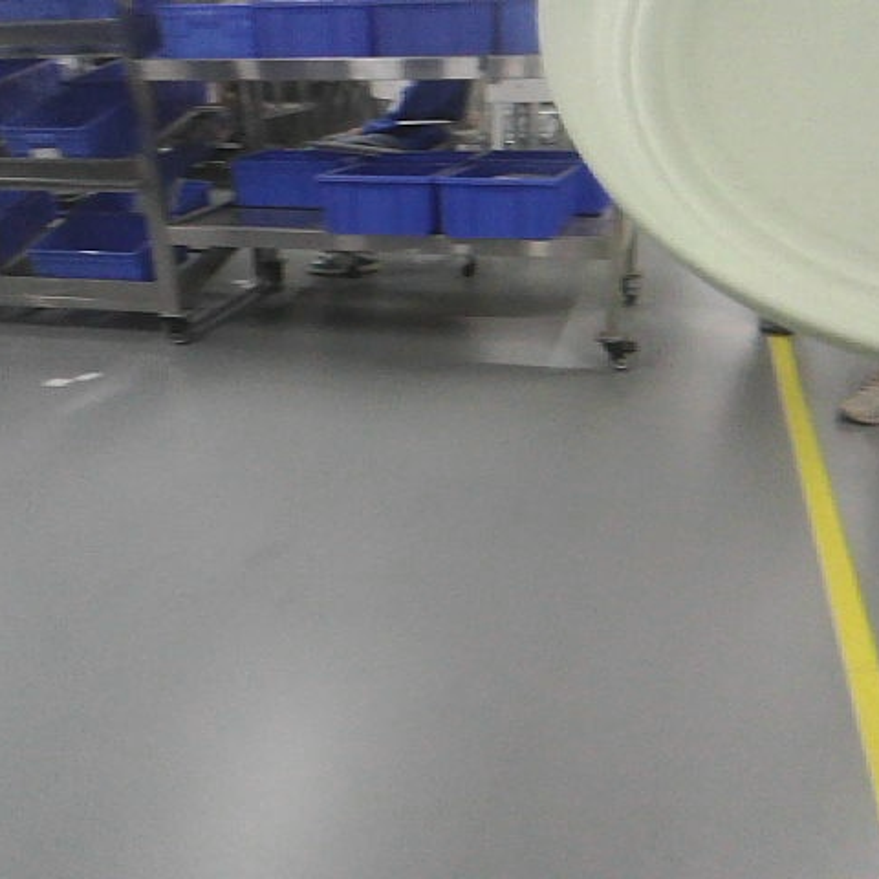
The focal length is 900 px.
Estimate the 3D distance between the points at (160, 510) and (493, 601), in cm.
79.8
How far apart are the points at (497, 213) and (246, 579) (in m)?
1.36
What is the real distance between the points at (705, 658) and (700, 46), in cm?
137.2
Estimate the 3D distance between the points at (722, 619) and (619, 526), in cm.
39.0
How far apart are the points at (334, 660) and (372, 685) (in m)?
0.09
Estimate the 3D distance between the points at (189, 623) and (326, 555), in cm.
31.1
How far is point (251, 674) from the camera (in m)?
1.49
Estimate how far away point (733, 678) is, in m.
1.45
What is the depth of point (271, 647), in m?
1.55
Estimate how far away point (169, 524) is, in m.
1.93
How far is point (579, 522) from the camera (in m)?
1.95
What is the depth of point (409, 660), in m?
1.52
